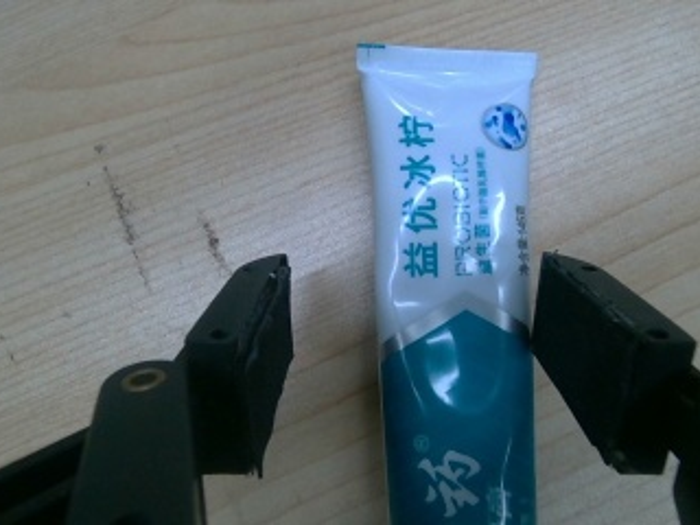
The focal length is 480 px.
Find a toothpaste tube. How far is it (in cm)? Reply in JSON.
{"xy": [445, 95], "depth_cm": 11.5}
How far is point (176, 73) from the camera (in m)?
0.131
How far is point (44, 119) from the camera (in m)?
0.132
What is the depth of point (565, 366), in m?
0.087
